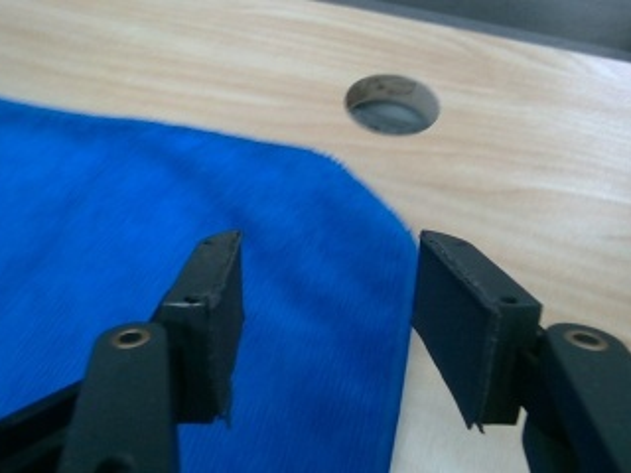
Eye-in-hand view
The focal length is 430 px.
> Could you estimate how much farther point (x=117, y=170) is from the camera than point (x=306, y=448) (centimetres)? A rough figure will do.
6 cm.
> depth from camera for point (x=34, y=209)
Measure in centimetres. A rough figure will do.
18 cm.
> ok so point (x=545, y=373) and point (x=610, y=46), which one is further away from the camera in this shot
Point (x=610, y=46).
